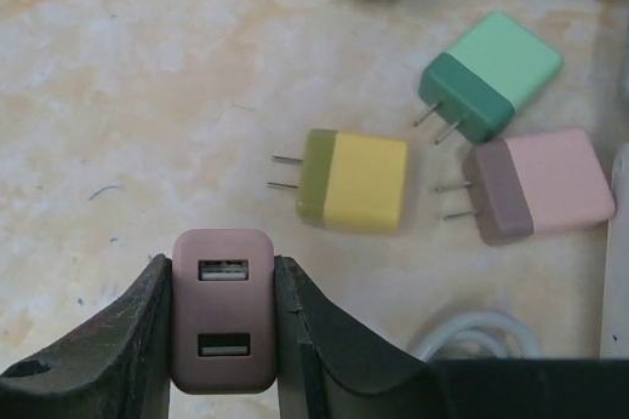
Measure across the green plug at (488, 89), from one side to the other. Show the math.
Actual size ≈ 4.0 cm
Edges: (447, 49), (514, 115)
Size in the image = √((514 − 447)² + (115 − 49)²) = 94 px
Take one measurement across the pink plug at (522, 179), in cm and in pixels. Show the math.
Actual size ≈ 3.9 cm
Edges: (514, 138), (533, 233)
Size in the image = √((533 − 514)² + (233 − 138)²) = 97 px
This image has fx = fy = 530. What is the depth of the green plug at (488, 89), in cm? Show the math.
Distance from the camera = focal length × actual size / size in the image = 530 × 4.0 / 94 = 22.6 cm
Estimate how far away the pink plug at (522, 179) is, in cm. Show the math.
Distance from the camera = focal length × actual size / size in the image = 530 × 3.9 / 97 = 21.3 cm
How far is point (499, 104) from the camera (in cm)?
21.9
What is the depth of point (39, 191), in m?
0.291
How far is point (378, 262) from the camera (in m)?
0.239
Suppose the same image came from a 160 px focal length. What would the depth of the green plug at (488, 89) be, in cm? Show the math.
Distance from the camera = focal length × actual size / size in the image = 160 × 4.0 / 94 = 6.8 cm
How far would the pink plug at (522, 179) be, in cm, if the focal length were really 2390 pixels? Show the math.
Distance from the camera = focal length × actual size / size in the image = 2390 × 3.9 / 97 = 96.1 cm
